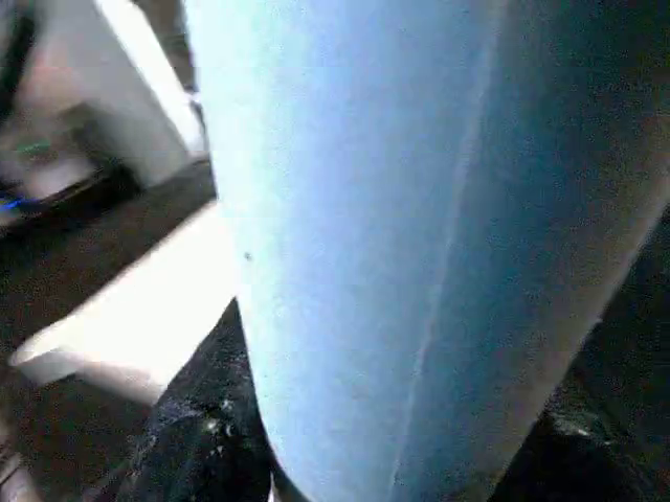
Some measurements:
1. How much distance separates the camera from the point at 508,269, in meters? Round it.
Roughly 0.04 m.
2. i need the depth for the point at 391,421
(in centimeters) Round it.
Roughly 5 cm.
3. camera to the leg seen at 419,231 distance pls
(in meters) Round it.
Roughly 0.04 m.
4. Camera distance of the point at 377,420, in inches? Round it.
Roughly 2 in.
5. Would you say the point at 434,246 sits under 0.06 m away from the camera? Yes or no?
Yes.
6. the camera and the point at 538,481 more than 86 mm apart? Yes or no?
No.
